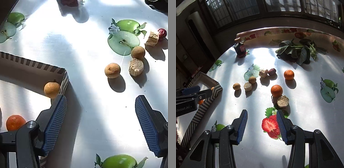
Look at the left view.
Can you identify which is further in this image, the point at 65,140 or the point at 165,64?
the point at 165,64

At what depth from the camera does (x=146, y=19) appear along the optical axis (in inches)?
10.18

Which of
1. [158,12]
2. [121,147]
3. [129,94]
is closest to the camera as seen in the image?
[121,147]

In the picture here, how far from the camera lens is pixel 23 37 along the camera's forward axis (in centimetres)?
27.7

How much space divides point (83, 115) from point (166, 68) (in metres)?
0.163

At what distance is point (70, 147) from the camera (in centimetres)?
19.4

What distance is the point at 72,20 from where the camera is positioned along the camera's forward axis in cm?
27.9

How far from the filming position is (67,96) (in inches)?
8.78

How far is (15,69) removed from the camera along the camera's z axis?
0.240 metres

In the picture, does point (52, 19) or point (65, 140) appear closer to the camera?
point (65, 140)

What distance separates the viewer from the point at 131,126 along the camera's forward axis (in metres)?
0.194

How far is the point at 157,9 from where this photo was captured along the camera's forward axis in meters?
0.265

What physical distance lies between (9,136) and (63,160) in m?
0.137

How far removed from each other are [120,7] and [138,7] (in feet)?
0.145

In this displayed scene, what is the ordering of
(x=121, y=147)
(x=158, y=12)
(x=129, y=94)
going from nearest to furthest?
(x=121, y=147) < (x=129, y=94) < (x=158, y=12)

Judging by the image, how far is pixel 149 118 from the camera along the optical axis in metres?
0.085

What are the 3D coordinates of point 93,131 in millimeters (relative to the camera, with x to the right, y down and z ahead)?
(13, 70, 199)

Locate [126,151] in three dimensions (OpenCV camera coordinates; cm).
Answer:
(5.9, 10.0, 18.2)

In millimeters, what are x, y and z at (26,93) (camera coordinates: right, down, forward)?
(-98, 19, 225)

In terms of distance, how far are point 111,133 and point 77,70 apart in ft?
0.378

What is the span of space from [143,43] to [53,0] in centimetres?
25.6

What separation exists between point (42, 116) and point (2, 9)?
81.33 inches
